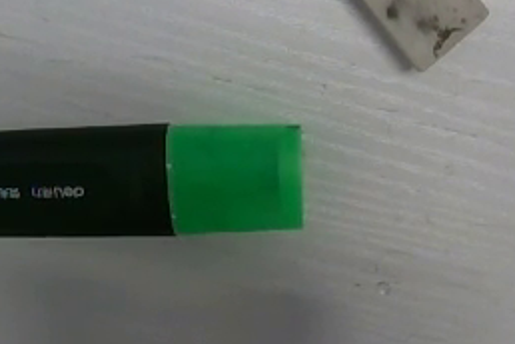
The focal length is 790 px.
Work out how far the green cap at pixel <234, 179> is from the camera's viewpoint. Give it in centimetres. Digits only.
18.7

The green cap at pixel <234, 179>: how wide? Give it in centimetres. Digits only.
3.1

